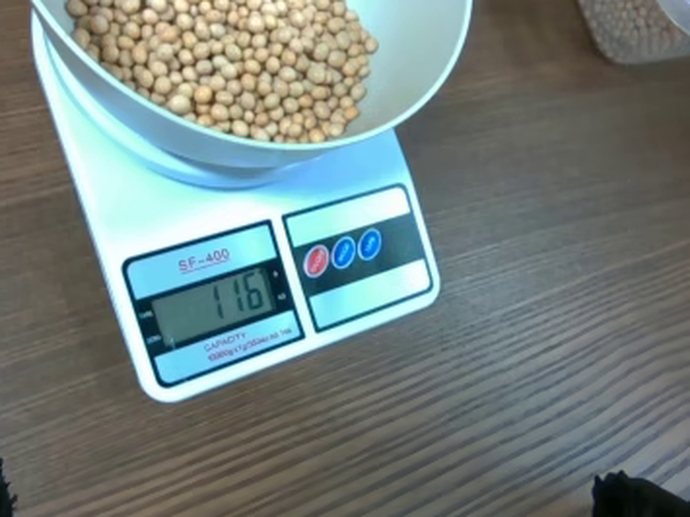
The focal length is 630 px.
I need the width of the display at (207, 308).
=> approx. 0.020 m
